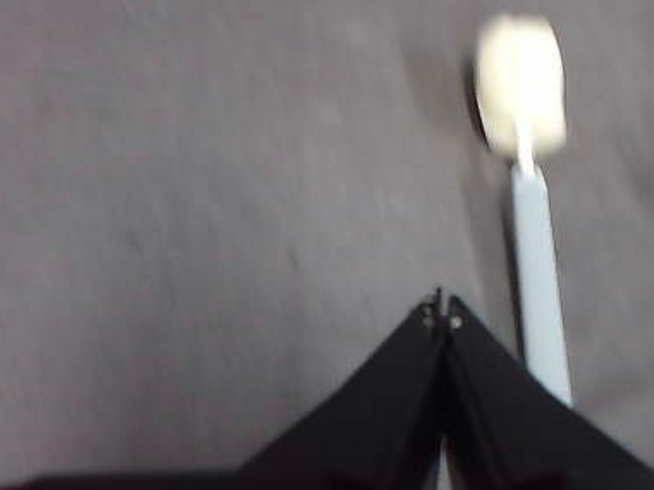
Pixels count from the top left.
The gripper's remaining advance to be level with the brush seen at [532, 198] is 27.3 cm.
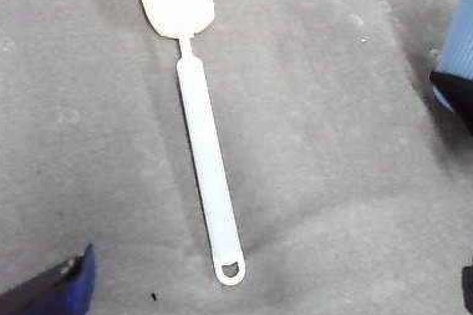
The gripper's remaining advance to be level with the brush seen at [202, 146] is 24.5 cm.
